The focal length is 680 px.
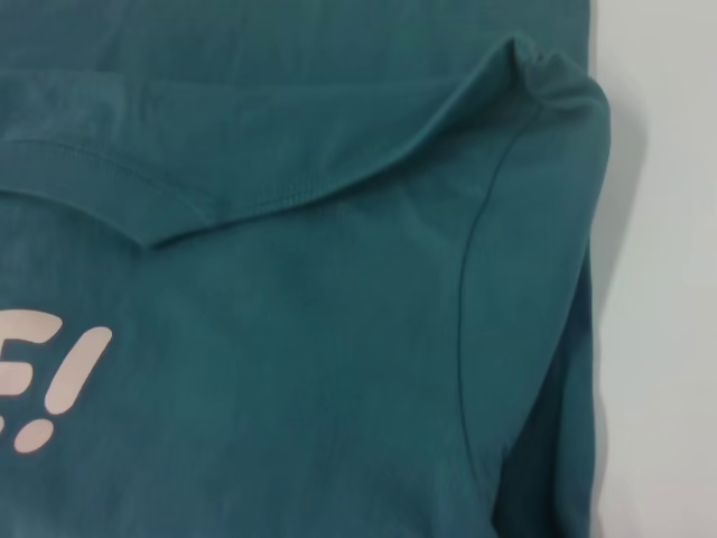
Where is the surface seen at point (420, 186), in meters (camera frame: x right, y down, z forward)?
(0.021, -0.033, 0.265)

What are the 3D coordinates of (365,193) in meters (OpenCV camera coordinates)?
(0.000, -0.031, 0.267)

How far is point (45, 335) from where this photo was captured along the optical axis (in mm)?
261

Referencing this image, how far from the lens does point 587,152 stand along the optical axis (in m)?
0.249

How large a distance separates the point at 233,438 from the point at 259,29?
199 mm

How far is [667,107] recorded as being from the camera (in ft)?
0.891

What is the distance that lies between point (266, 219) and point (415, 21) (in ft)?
0.397

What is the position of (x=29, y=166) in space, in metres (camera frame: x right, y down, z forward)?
(-0.146, -0.045, 0.298)

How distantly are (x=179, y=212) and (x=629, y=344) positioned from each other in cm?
17.6

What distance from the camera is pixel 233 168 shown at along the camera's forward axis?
0.281 m

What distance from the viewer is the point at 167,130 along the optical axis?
0.292m

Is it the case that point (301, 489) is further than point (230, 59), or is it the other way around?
point (230, 59)

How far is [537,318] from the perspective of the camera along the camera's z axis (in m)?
0.228

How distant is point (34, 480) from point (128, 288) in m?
0.075

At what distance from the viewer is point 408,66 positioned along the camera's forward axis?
300 mm

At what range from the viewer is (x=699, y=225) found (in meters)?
0.244

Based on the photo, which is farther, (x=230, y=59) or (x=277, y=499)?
(x=230, y=59)

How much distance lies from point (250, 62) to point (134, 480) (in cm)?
19.1

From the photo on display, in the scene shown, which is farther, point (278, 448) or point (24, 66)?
point (24, 66)

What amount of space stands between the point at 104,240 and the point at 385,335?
0.125 meters

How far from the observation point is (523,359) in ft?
0.730
